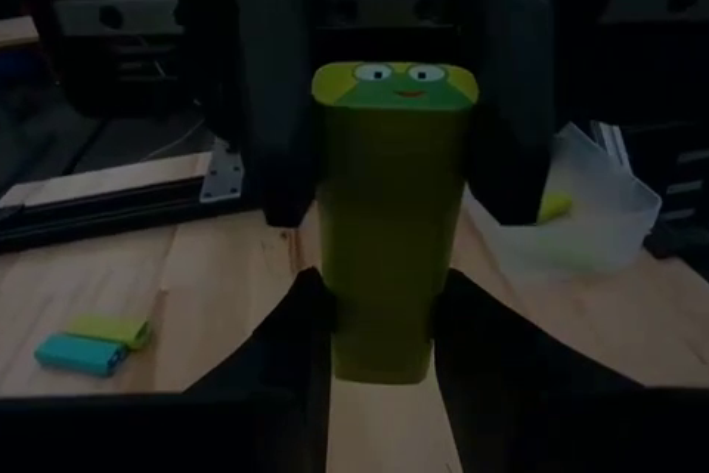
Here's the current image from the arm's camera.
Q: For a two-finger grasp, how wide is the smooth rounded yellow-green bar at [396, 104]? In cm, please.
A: 2.3
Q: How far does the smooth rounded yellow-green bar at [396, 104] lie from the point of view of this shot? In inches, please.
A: 2.7
